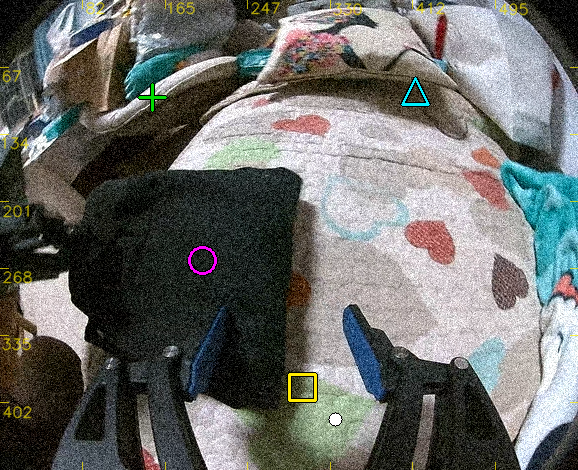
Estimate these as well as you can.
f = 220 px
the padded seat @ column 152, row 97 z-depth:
15.1 in.
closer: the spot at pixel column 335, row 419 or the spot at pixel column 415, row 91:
The spot at pixel column 335, row 419.
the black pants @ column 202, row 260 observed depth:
5.3 in.
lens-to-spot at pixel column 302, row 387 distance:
5.2 in.
